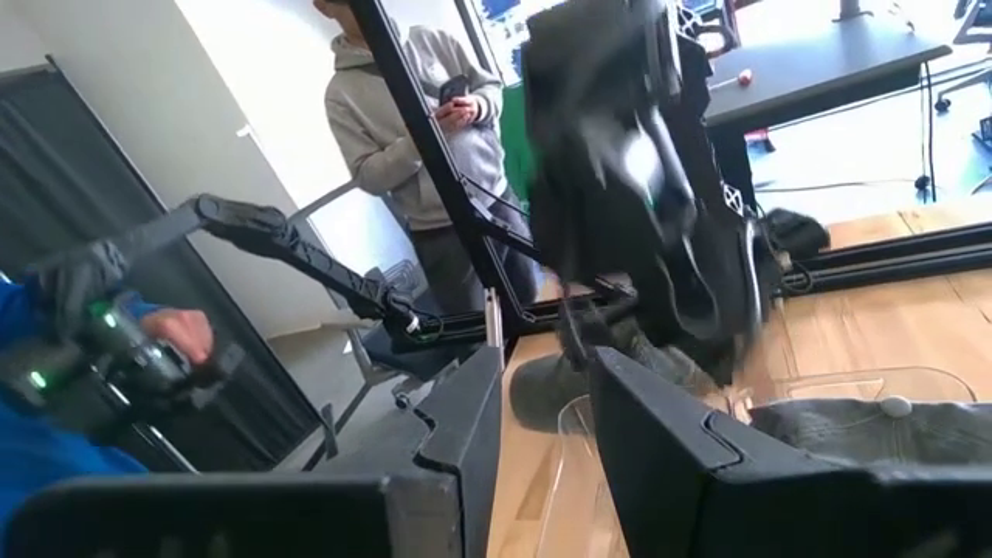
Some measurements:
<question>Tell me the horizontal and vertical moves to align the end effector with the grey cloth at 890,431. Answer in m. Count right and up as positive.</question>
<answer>0.229, -0.141</answer>
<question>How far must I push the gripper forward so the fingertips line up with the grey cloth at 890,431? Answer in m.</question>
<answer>0.158</answer>
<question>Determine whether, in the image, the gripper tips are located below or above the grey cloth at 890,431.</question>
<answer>above</answer>
